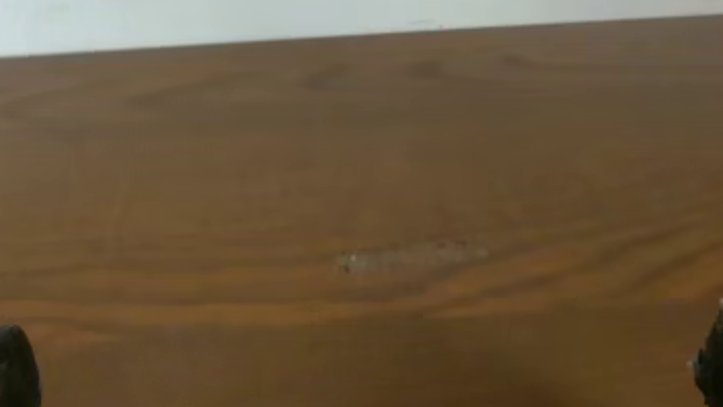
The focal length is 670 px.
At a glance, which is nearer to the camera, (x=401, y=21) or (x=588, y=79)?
(x=588, y=79)

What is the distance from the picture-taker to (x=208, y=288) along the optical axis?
35.1 centimetres

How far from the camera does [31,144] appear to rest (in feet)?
1.542

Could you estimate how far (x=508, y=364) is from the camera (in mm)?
309

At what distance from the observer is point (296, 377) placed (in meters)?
0.306

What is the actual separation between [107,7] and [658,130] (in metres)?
0.463

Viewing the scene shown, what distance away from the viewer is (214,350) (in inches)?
12.56

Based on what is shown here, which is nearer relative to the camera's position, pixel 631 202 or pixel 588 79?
pixel 631 202

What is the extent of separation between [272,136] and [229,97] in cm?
7.5

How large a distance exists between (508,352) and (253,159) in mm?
217

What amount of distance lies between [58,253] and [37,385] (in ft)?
0.996

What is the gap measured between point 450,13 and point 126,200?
0.345 meters

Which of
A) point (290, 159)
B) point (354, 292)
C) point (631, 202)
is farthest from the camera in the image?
point (290, 159)

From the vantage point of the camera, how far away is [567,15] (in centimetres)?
61.7

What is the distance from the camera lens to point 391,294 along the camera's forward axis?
344mm

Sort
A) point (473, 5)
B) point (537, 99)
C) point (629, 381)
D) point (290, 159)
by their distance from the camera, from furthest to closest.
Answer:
point (473, 5)
point (537, 99)
point (290, 159)
point (629, 381)

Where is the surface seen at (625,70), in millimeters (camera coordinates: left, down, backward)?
(-216, -108, -539)

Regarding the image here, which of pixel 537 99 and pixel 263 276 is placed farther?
pixel 537 99

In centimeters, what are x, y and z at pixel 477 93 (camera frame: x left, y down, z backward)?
(-9.0, -8.6, -51.3)

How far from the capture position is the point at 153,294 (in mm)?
348

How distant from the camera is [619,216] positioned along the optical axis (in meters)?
0.391

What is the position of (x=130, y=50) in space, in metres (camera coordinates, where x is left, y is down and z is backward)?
(0.214, -0.141, -0.601)
